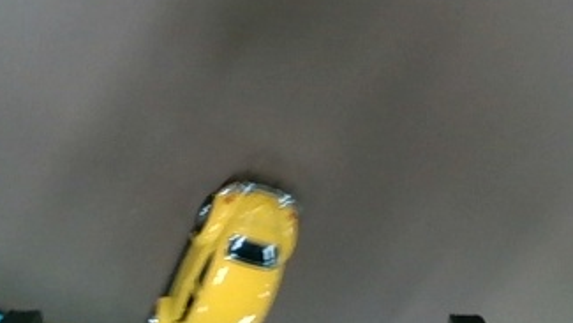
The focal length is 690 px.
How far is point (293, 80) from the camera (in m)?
0.323
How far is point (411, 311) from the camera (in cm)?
39.4
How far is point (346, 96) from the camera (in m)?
0.331
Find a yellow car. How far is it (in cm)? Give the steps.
Position in the image: (221, 292)
Edges: (182, 259), (272, 301)
Size in pixels = √((272 - 182)² + (301 - 259)²) = 99 px
Physical size ≈ 4.7 cm
Distance from the camera = focal length · physical size / size in pixels = 690 · 4.7 / 99 = 32.8 cm
